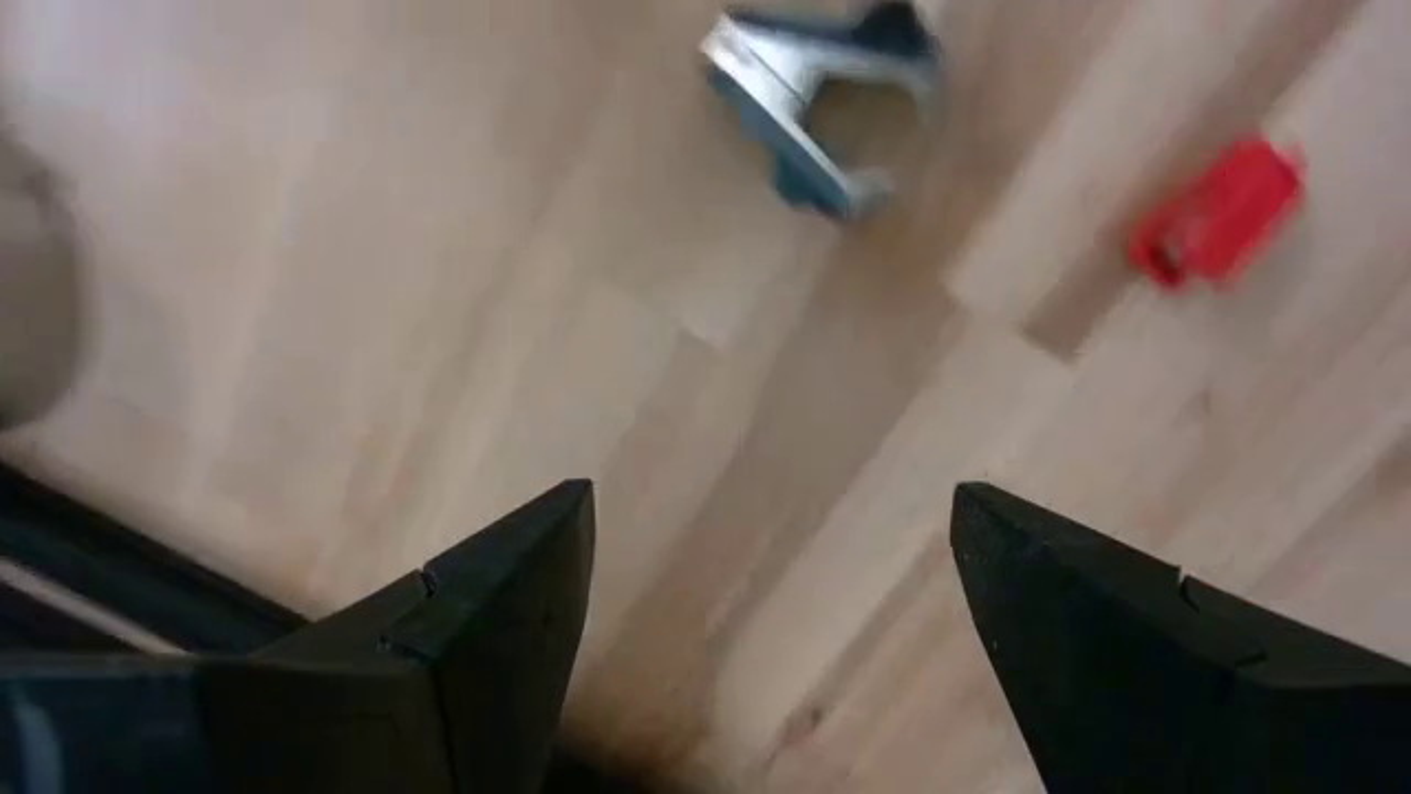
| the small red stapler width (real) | 23 millimeters |
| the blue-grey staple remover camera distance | 172 millimeters |
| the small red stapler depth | 169 millimeters |
